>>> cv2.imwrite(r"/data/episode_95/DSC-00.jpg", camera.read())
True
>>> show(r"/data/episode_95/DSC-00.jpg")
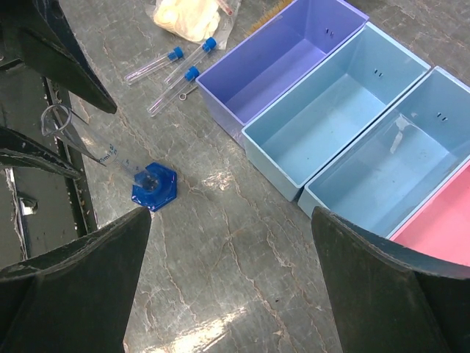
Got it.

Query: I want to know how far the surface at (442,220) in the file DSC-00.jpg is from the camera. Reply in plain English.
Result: The distance from the camera to the surface at (442,220) in the file DSC-00.jpg comes out to 28.5 cm.
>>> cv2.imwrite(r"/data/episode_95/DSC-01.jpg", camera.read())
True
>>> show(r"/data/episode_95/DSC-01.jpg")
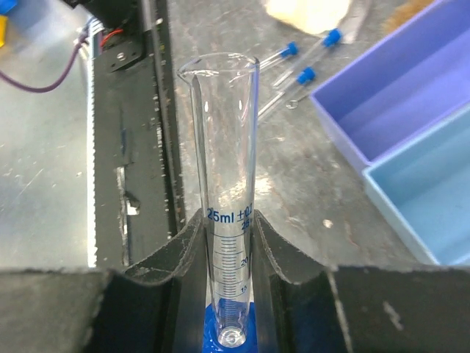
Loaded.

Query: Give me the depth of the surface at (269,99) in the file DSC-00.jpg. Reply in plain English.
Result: The distance between the lens and the surface at (269,99) in the file DSC-00.jpg is 34.5 cm.
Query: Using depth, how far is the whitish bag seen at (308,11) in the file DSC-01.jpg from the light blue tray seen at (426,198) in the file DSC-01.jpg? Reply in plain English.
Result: The whitish bag seen at (308,11) in the file DSC-01.jpg and the light blue tray seen at (426,198) in the file DSC-01.jpg sit about 22.5 cm from each other.
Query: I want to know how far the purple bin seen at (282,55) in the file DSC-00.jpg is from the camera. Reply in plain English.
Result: The purple bin seen at (282,55) in the file DSC-00.jpg appears at a camera distance of 36.0 cm.
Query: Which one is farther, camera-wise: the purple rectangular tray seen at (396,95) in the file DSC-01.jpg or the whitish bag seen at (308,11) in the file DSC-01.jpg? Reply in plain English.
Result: From the camera's viewpoint, the farther of the purple rectangular tray seen at (396,95) in the file DSC-01.jpg and the whitish bag seen at (308,11) in the file DSC-01.jpg is the whitish bag.
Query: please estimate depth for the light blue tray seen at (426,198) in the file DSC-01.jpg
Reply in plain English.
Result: The distance from the camera to the light blue tray seen at (426,198) in the file DSC-01.jpg comes out to 23.2 cm.
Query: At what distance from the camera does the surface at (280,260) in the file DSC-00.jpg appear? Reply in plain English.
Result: The surface at (280,260) in the file DSC-00.jpg has a depth from the camera of 29.4 cm.
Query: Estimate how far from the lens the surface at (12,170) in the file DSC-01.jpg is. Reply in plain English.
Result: The surface at (12,170) in the file DSC-01.jpg lies at roughly 48.6 cm from the camera.
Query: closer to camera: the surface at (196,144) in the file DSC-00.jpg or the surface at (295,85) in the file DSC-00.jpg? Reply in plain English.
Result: Of the surface at (196,144) in the file DSC-00.jpg and the surface at (295,85) in the file DSC-00.jpg, the shallower in depth is the surface at (295,85) in the file DSC-00.jpg.
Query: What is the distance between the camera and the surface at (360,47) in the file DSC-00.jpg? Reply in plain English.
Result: The camera sees the surface at (360,47) in the file DSC-00.jpg at a depth of 29.8 cm.
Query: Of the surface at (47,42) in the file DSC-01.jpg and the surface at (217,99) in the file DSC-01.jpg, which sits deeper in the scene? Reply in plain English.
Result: Of the surface at (47,42) in the file DSC-01.jpg and the surface at (217,99) in the file DSC-01.jpg, the one farther from the camera is the surface at (47,42) in the file DSC-01.jpg.
